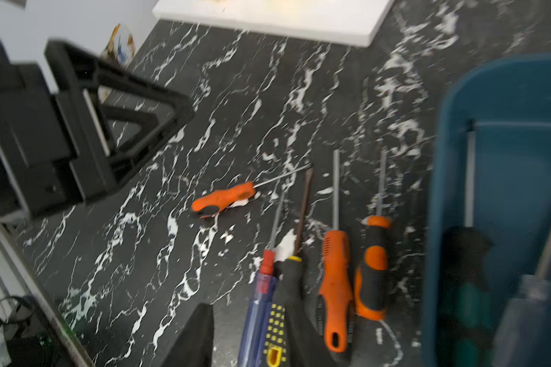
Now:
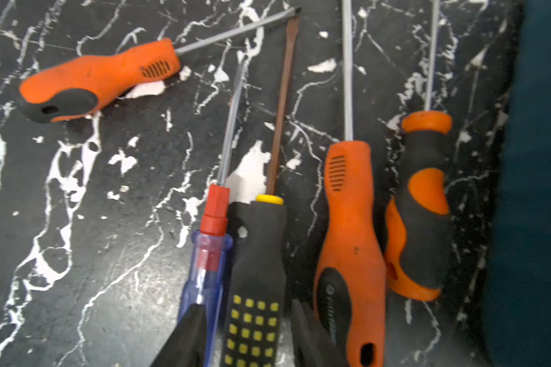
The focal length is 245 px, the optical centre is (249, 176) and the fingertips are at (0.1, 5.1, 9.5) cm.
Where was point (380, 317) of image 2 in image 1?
[342, 320]
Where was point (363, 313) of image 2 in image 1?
[332, 317]
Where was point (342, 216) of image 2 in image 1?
[327, 268]
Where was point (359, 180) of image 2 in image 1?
[336, 250]
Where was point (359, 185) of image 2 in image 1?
[336, 253]
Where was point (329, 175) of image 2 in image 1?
[324, 247]
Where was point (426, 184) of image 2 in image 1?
[372, 254]
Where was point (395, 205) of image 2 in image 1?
[360, 264]
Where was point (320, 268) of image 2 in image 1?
[317, 296]
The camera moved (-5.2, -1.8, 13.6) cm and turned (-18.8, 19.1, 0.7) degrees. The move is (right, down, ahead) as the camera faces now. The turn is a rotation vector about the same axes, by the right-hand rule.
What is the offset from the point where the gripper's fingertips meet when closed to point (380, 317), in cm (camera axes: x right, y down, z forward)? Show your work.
In image 1: (342, 320)
Lens distortion: small
With the camera's turn undone = (342, 320) rotated by (18.8, -19.1, -0.7) degrees = (251, 220)
Shift in x = 251 - 380 = -129 px
Pixels from centre = 251 - 249 = 2 px
Depth = (focal length × move right - pixels from centre × move ahead) / shift = (245 × (-5.2) - 2 × 13.6) / (-129) = (-1274 - 27.2) / (-129) = -1301.2 / (-129) = 10.1 cm
Right of the camera ≈ 5.4 cm
Down from the camera ≈ 5.4 cm
Offset = (right, down, depth) - fingertips = (5.4, 5.4, 10.1) - (0.1, 5.1, 9.5) = (5.3, 0.3, 0.6) cm
Is that point where the fingertips would close? no
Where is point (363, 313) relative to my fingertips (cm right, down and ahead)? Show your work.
In image 1: (332, 317)
Lens distortion: small
With the camera's turn undone = (332, 317) rotated by (18.8, -19.1, -0.7) degrees = (243, 219)
Shift in x = 243 - 363 = -120 px
Pixels from centre = 243 - 249 = -6 px
Depth = (focal length × move right - pixels from centre × move ahead) / shift = (245 × (-5.2) - (-6) × 13.6) / (-120) = (-1274 - (-81.6)) / (-120) = -1192.4 / (-120) = 9.9 cm
Right of the camera ≈ 4.6 cm
Down from the camera ≈ 5.2 cm
Offset = (right, down, depth) - fingertips = (4.6, 5.2, 9.9) - (0.1, 5.1, 9.5) = (4.5, 0.1, 0.4) cm
Is that point where the fingertips would close? maybe
